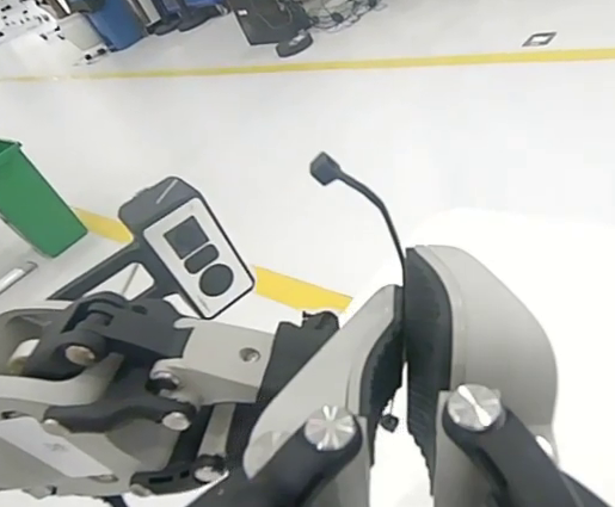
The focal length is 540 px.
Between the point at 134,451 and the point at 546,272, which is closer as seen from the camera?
the point at 134,451

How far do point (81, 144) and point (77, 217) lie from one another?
128.1 cm

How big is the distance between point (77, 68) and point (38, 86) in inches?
15.05

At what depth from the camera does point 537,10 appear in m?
2.57

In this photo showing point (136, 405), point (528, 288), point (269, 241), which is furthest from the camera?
point (269, 241)

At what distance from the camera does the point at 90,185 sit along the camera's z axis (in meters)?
3.13

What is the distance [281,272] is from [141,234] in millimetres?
1554

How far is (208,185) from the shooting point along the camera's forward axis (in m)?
2.56

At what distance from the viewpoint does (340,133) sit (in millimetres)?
2431

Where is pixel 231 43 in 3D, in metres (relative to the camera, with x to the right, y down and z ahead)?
(-0.522, -1.584, 4.302)

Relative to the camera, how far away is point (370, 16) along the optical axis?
3565 millimetres

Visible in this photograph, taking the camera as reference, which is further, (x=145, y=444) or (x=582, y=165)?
(x=582, y=165)

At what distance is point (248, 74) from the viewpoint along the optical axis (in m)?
3.61

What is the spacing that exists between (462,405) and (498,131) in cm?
200.9

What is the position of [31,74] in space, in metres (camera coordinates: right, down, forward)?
(-2.472, -1.642, 5.610)

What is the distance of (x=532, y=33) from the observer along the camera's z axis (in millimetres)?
2408

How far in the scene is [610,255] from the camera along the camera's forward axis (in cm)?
40.5
